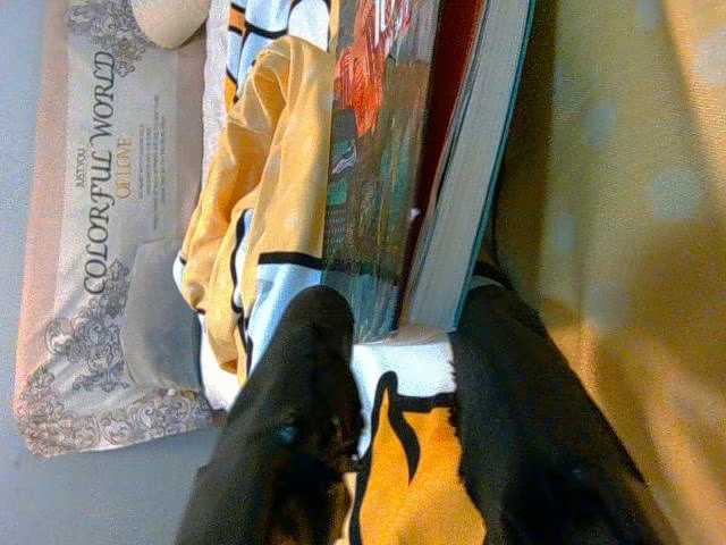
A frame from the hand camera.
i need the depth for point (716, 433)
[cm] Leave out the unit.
8.6

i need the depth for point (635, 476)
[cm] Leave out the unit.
6.6

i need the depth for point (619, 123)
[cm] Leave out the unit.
10.2

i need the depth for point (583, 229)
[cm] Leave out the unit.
10.9

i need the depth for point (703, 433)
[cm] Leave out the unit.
8.7

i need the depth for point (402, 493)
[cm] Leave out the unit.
15.8

